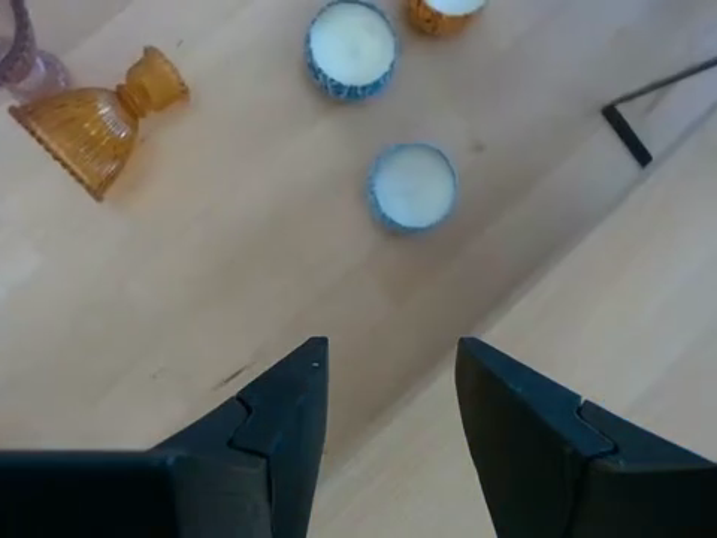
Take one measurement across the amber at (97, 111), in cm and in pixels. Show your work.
True span ~ 9.1 cm
Endpoints: (53, 156), (159, 50)
Span in pixels = sqrt((159 - 53)**2 + (156 - 50)**2) = 150 px
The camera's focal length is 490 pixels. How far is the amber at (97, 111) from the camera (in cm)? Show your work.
Depth = focal length * true span / span in pixels = 490 * 9.1 / 150 = 29.7 cm
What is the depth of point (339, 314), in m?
0.356
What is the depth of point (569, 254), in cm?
22.1
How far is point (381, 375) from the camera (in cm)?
36.3
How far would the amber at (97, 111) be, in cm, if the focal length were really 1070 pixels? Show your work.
Depth = focal length * true span / span in pixels = 1070 * 9.1 / 150 = 64.9 cm
